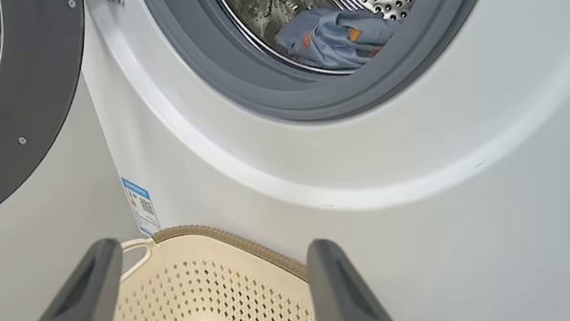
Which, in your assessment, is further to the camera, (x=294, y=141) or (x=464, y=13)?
(x=294, y=141)

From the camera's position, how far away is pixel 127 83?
1.696 ft

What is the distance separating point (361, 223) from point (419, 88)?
0.126 m

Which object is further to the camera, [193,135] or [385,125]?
[193,135]

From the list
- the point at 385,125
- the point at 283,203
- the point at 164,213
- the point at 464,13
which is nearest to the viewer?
the point at 464,13

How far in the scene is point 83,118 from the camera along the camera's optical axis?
1.124 metres

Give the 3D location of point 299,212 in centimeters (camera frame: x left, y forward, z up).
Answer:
(-1.2, 45.0, -5.0)

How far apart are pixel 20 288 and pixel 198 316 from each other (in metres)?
0.298

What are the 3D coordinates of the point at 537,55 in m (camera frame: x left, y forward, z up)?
(-0.135, 0.283, 0.057)

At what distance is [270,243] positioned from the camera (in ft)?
1.670

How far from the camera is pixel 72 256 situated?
0.706m

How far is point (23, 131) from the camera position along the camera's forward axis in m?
0.459

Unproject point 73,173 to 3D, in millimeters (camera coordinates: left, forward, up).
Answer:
(440, 919, -27)

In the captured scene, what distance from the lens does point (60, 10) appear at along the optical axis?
436 mm

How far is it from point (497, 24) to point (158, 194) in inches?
17.65

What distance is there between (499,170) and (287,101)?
0.171m

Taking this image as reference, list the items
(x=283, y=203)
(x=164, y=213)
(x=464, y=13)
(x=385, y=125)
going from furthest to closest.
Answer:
(x=164, y=213)
(x=283, y=203)
(x=385, y=125)
(x=464, y=13)

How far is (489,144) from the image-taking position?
0.315m

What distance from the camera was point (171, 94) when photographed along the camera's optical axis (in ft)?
1.654

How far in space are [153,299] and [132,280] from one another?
51 mm

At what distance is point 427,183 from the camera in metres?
0.357

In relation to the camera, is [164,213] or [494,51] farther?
[164,213]

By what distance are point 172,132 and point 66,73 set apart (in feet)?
0.425
